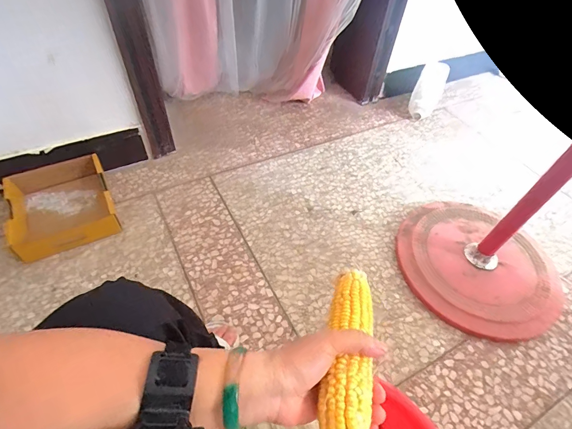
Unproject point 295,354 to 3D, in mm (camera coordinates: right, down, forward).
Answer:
(8, 118, 278)

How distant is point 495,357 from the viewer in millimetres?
736

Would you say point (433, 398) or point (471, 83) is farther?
point (471, 83)

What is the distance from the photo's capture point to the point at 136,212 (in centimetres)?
91.6

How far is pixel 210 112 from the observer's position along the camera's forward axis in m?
1.189

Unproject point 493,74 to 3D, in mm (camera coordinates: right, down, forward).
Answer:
(952, -643, 1518)

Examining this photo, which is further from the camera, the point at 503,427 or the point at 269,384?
the point at 503,427

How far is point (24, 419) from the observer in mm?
207

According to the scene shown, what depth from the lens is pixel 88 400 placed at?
22.3 cm

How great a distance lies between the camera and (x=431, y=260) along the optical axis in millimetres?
847

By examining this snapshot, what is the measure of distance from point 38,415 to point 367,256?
2.522 feet

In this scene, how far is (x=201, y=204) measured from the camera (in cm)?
95.5

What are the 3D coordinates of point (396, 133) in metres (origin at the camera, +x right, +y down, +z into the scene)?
(0.402, -0.296, 1.210)

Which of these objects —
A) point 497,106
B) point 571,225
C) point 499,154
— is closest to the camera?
point 571,225

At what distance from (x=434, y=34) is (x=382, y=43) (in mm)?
287

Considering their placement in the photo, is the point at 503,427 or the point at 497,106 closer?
the point at 503,427

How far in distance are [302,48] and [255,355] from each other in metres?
1.094

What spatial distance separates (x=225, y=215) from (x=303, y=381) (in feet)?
2.302

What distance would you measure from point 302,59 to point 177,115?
472 millimetres

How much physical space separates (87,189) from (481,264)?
1.101 m

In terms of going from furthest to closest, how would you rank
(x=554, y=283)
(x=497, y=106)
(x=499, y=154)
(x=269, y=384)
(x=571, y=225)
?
(x=497, y=106) → (x=499, y=154) → (x=571, y=225) → (x=554, y=283) → (x=269, y=384)

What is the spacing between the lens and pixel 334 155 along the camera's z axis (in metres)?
1.112

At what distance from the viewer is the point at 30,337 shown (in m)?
0.239
